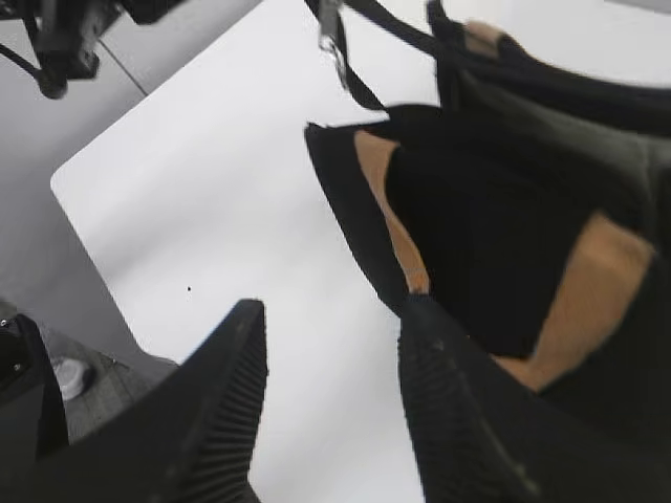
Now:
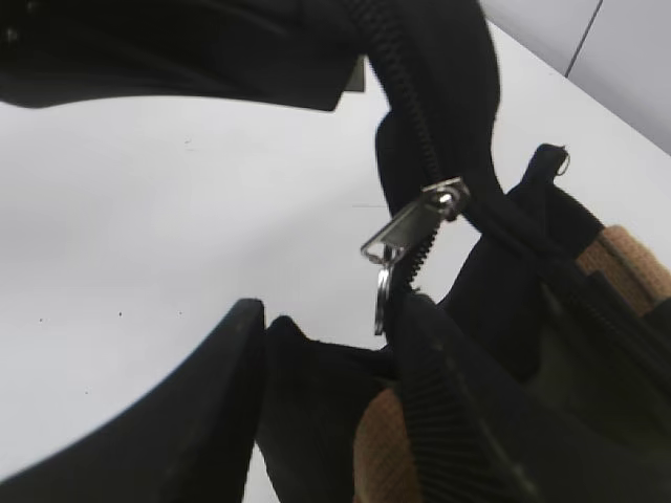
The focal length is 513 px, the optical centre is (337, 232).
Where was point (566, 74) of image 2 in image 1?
out of view
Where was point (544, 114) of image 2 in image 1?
[539, 25]
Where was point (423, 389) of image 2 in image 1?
on the gripper
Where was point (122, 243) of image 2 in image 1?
[268, 206]
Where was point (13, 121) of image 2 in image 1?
[187, 163]
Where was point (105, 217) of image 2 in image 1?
[255, 196]
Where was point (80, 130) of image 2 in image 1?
[227, 154]
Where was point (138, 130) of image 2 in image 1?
[262, 141]
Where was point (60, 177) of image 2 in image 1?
[223, 184]
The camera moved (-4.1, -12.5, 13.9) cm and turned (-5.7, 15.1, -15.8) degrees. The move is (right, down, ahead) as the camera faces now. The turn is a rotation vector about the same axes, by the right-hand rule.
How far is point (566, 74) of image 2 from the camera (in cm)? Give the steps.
Match in image 1: out of view, so can't triangulate
Depth: about 45.8 cm
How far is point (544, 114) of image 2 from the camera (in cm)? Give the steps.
Match in image 1: (539, 25)
Lens distortion: small
Corrected for the turn = (539, 25) rotated by (5.7, -15.1, 15.8) degrees = (453, 26)
Shift in x = 453 - 544 = -91 px
Pixels from centre = 453 - 337 = 116 px
Depth = (focal length * move right - pixels from centre * move ahead) / shift = (513 * (-4.1) - 116 * 13.9) / (-91) = (-2103.3 - 1612.4) / (-91) = -3715.7 / (-91) = 40.8 cm
